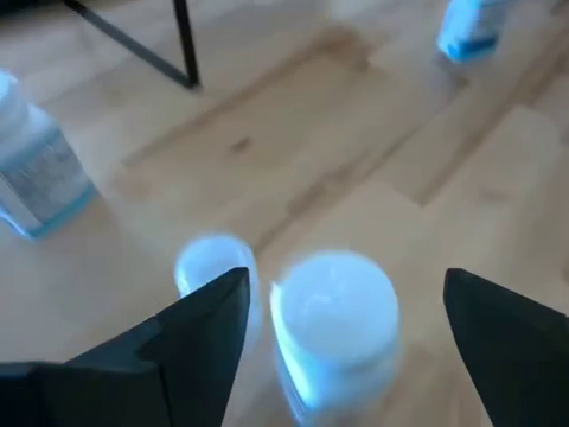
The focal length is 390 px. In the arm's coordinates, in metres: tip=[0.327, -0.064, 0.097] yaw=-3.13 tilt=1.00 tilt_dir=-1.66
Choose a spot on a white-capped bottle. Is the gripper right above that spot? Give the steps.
White-capped bottle: at (332, 319)
Where the gripper would land: (337, 307)
Offset right in the picture ≈ -0.002 m
Offset up in the picture ≈ -0.004 m
Picture right, in the arm's axes = (cos(yaw), sin(yaw)) = (cos(-3.13), sin(-3.13)) = (-1.000, -0.012)
Picture up, in the arm's axes = (-sin(yaw), cos(yaw)) = (0.012, -1.000)
Move = offset right × picture right + offset up × picture up = -0.002 × (-1.000, -0.012) + (-0.004) × (0.012, -1.000) = (0.002, 0.004) m
Target = tip + move = (0.327, -0.064) + (0.002, 0.004) = (0.329, -0.060) m
Distance to move = √(0.002² + 0.004²) = 0.004 m
Lined up (within 0.02 m)? 0.004 < 0.02, so yes
